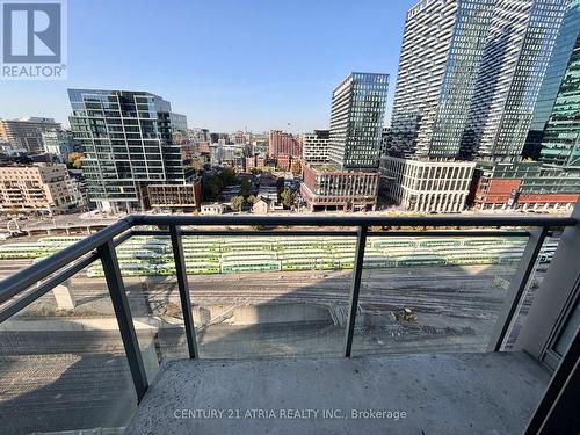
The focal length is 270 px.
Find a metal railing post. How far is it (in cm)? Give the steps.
Pixel: (123, 316)
Opposite edges: (104, 243), (142, 398)
Apparent span = √((142 − 104)² + (398 − 243)²) = 160 px
Real span ≈ 98.1 cm
Distance = focal length × real span ÷ apparent span = 270 × 98.1 ÷ 160 = 165.5 cm
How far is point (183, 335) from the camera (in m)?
1.820
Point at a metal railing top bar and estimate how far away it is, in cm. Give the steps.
Pixel: (363, 222)
Opposite edges: (133, 218), (575, 222)
Apparent span = √((575 − 133)² + (222 − 218)²) = 442 px
Real span ≈ 283.8 cm
Distance = focal length × real span ÷ apparent span = 270 × 283.8 ÷ 442 = 173.4 cm
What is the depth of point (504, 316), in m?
1.867
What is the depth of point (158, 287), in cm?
174.8
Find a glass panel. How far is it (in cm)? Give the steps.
Pixel: (432, 294)
Opposite edges: (357, 319), (517, 263)
Apparent span = √((517 − 357)² + (319 − 263)²) = 170 px
Real span ≈ 118.0 cm
Distance = focal length × real span ÷ apparent span = 270 × 118.0 ÷ 170 = 187.4 cm
